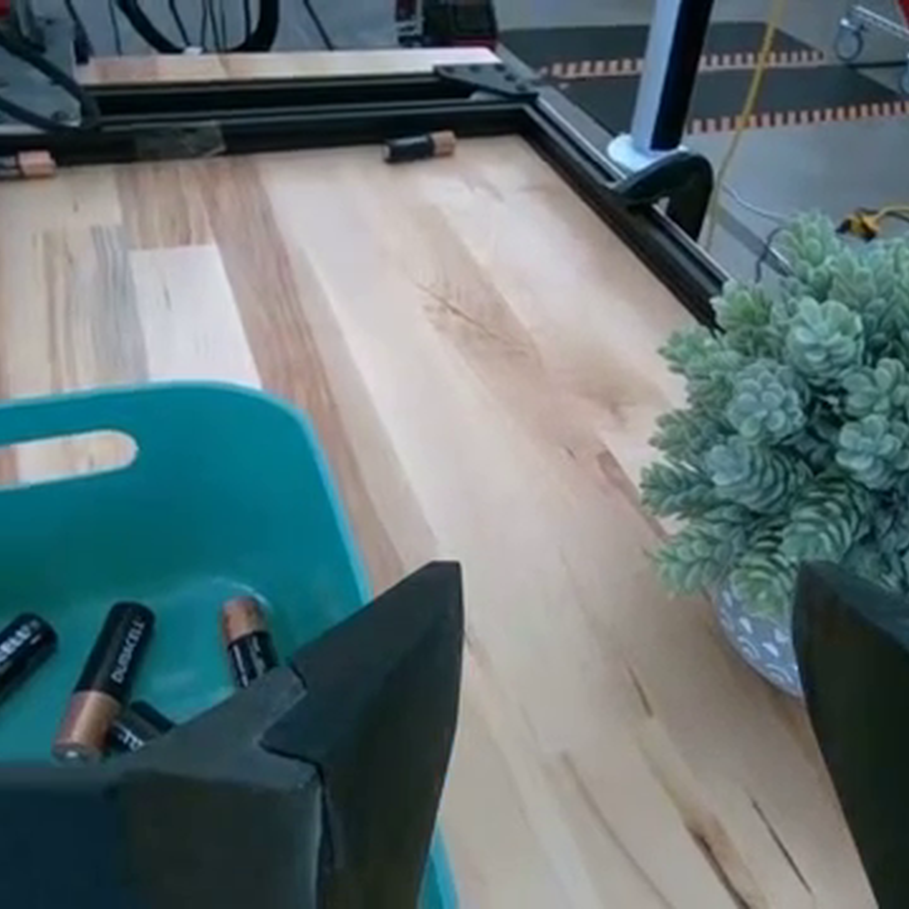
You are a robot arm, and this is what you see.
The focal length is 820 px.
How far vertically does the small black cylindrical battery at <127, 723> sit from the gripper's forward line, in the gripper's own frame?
3.9 inches down in the wrist view.

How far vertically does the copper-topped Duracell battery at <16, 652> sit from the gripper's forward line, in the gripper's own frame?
3.2 inches down in the wrist view.

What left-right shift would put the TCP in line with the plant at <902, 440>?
For the plant at <902, 440>: 3.0 inches to the right.

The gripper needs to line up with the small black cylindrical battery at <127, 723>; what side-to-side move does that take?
5.2 inches to the left, more or less.

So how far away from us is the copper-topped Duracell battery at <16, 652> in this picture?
9.4 inches, roughly.

